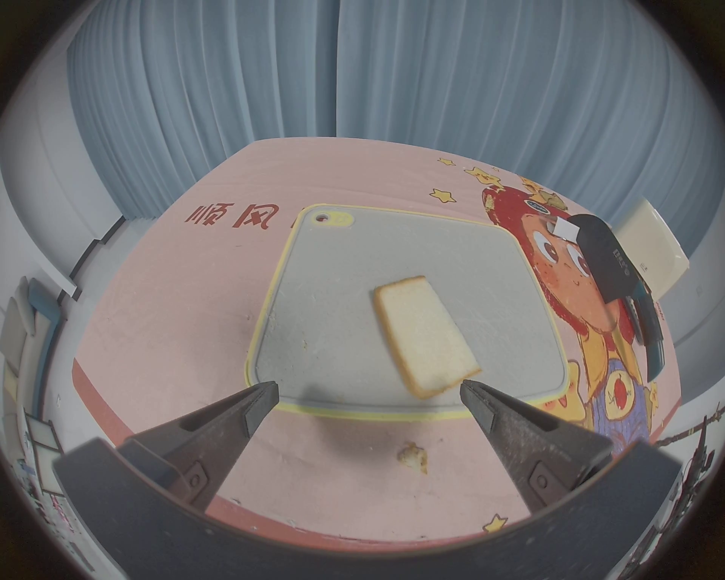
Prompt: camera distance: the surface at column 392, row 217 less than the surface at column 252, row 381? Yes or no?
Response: no

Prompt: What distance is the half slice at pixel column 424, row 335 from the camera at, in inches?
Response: 4.8 inches

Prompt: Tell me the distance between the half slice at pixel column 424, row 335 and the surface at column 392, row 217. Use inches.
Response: 5.5 inches

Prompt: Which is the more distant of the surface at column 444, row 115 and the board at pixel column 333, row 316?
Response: the surface at column 444, row 115

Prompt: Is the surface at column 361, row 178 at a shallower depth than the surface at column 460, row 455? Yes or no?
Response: no

